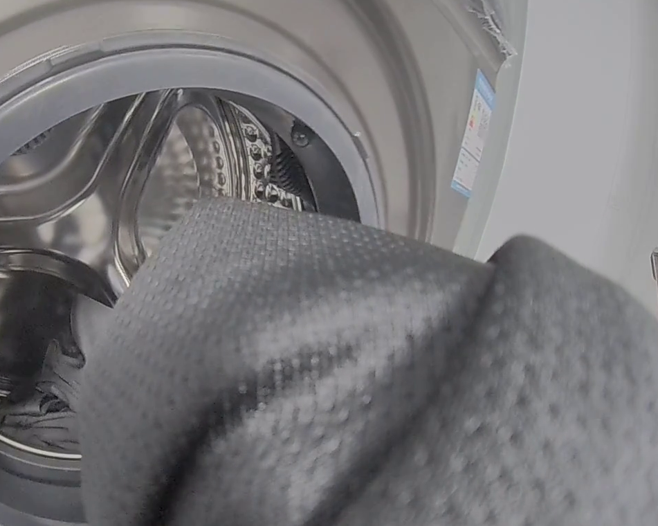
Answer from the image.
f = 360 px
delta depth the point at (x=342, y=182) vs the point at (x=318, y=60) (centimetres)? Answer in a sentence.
From the camera, the point at (x=342, y=182) is more distant than the point at (x=318, y=60) by 4.9 centimetres.
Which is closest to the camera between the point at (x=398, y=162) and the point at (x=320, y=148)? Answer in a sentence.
Of the point at (x=398, y=162) and the point at (x=320, y=148), the camera is closer to the point at (x=320, y=148).
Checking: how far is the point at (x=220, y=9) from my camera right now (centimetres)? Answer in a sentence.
The depth at the point at (x=220, y=9) is 13.3 centimetres.
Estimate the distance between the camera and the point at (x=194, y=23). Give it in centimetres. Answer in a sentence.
From where the picture was taken, the point at (x=194, y=23) is about 12.5 centimetres away.
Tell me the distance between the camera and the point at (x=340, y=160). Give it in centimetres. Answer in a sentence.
Seen from the camera, the point at (x=340, y=160) lies at a depth of 21.6 centimetres.
